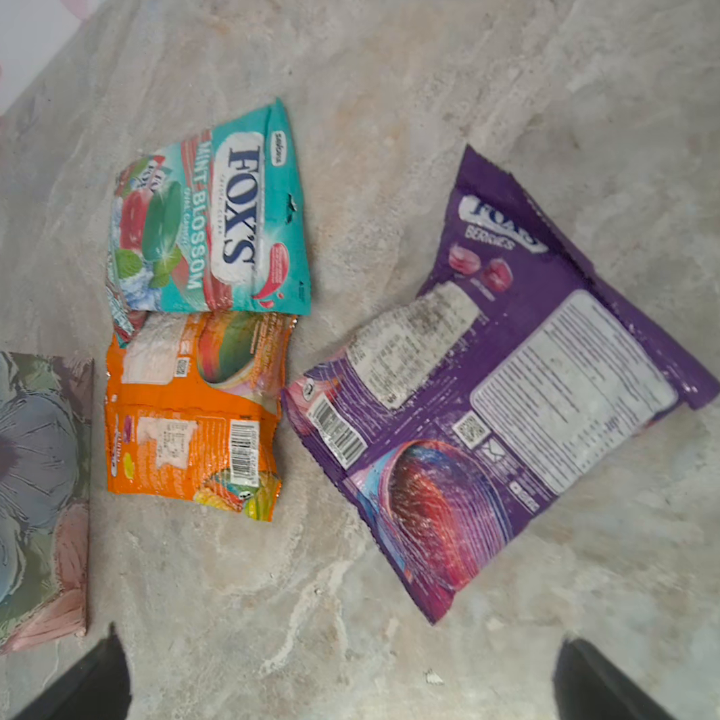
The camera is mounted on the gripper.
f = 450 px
1. If a box is put right beside the purple packet seen at (475, 398) on its right-hand side in the picture, is it horizontally closer to the teal packet seen at (209, 238) than the purple packet seen at (475, 398) is?
no
2. Which direction, left or right as seen in the image, should the purple packet seen at (475, 398) be nudged to get it closer to the orange snack packet seen at (196, 376)?
left
